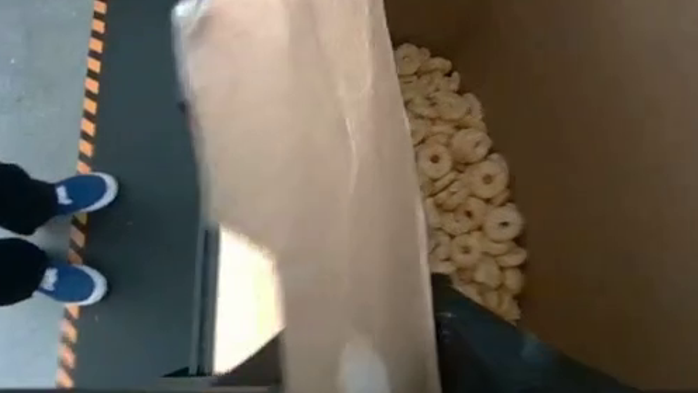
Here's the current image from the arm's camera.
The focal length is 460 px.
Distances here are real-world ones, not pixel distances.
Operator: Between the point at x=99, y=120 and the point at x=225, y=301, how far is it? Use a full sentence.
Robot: The actual distance between the point at x=225, y=301 and the point at x=99, y=120 is close to 111.7 cm.
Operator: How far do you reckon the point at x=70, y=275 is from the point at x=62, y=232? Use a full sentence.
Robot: Taking depth into account, the point at x=70, y=275 and the point at x=62, y=232 are 14.5 cm apart.
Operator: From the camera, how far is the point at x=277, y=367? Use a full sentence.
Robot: The depth of the point at x=277, y=367 is 6.3 cm.
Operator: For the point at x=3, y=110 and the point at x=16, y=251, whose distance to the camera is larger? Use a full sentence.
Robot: Seen from the camera, of the point at x=3, y=110 and the point at x=16, y=251 the further one is the point at x=3, y=110.
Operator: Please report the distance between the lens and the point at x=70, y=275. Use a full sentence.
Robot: The point at x=70, y=275 lies at roughly 110.5 cm from the camera.
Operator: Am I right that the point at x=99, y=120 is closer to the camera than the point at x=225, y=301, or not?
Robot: no
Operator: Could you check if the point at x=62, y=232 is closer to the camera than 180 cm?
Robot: yes
